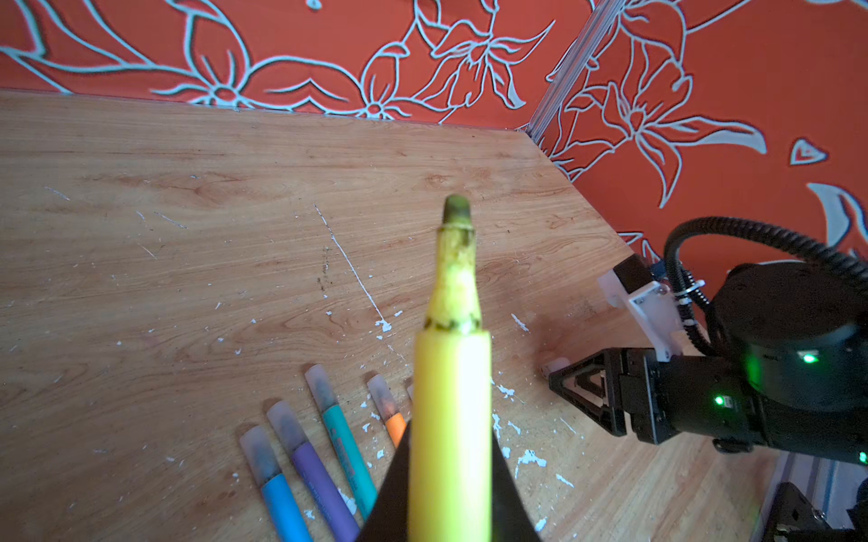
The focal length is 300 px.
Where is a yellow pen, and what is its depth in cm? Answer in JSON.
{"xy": [451, 422], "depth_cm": 5.2}
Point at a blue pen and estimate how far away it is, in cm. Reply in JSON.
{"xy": [281, 497], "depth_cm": 20.5}
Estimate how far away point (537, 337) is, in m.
0.385
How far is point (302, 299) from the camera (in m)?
0.303
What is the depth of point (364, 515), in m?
0.071
